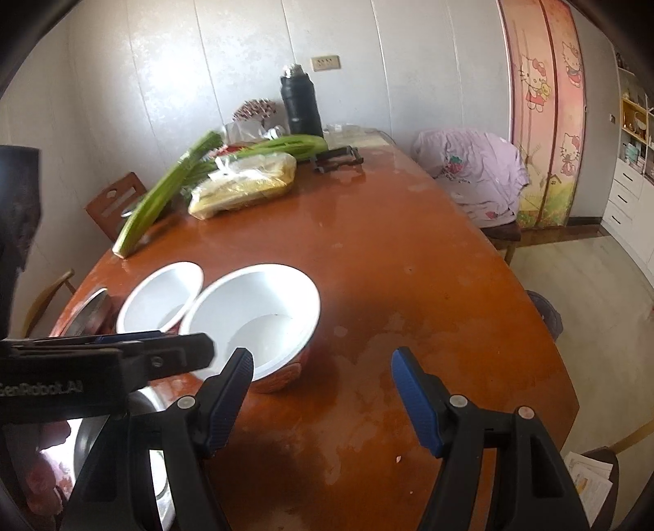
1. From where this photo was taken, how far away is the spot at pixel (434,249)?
About 26.8 centimeters from the camera.
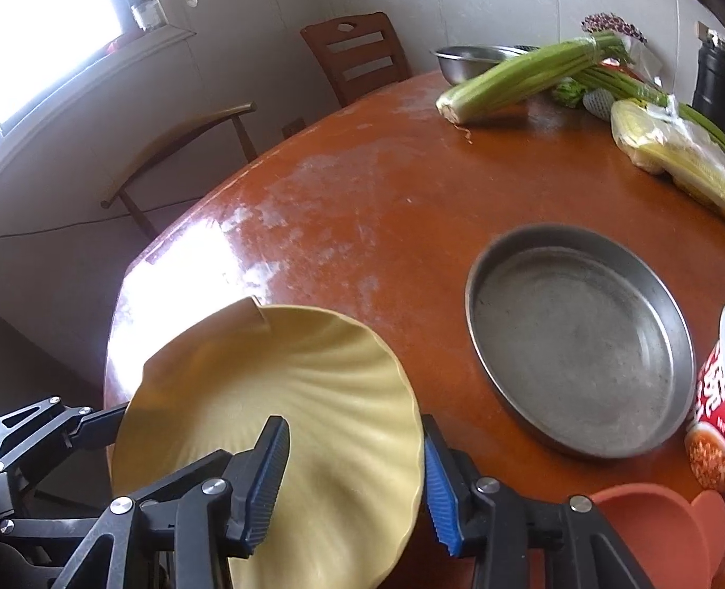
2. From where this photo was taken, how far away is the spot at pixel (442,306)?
About 17.3 centimeters from the camera.
